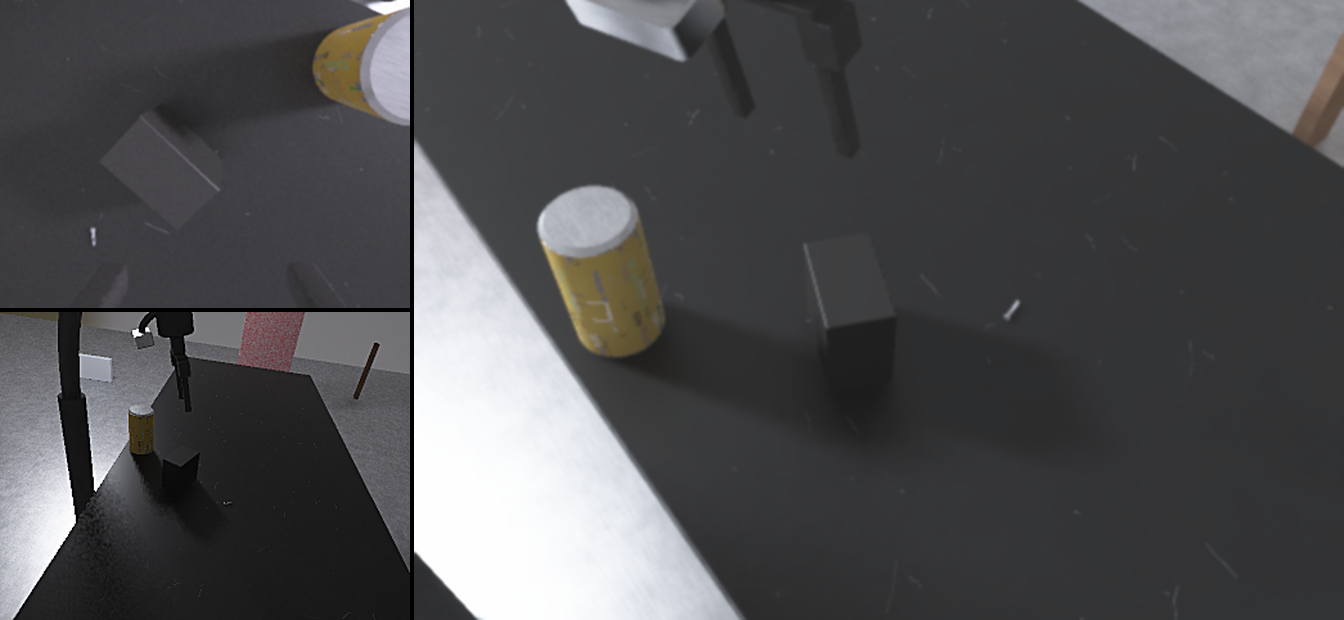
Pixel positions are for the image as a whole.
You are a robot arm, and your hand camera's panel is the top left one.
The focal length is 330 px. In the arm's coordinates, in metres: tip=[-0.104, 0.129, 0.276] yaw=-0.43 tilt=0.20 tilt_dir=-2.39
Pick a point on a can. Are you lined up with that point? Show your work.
Can: pixel (402, 63)
Spot straight below the gripper: (222, 156)
Error right in the picture ≈ 0.101 m
Error up in the picture ≈ 0.090 m
Picture right, in the arm's axes = (cos(yaw), sin(yaw)) = (cos(-0.43), sin(-0.43)) = (0.909, -0.417)
Picture up, in the arm's axes = (-sin(yaw), cos(yaw)) = (0.417, 0.909)
Move = error right × picture right + error up × picture up = 0.101 × (0.909, -0.417) + 0.090 × (0.417, 0.909) = (0.129, 0.040) m
Goal = tip + move = (-0.104, 0.129) + (0.129, 0.040) = (0.025, 0.169) m
Distance to move = √(0.129² + 0.040²) = 0.135 m
Lined up (within 0.02 m)? 0.135 ≥ 0.02, so no
